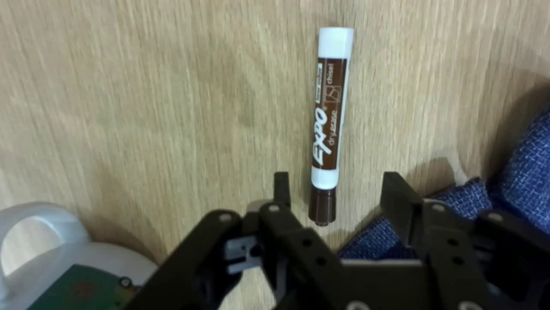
[request] Find which of the point at (414, 163) and the point at (280, 23) lies farther from the camera.
[reply] the point at (414, 163)
[request] what is distance of the point at (74, 137) to the camera
Measure in centimeters.
[reply] around 19.5 cm
[request] How far does the point at (64, 159) lie from the point of view of this shot? Measure in centimeters.
[reply] around 20.0 cm
[request] Could you tell me how far apart the point at (74, 137) and the point at (25, 236) really are? Measure in centimeters.
[reply] around 8.6 cm
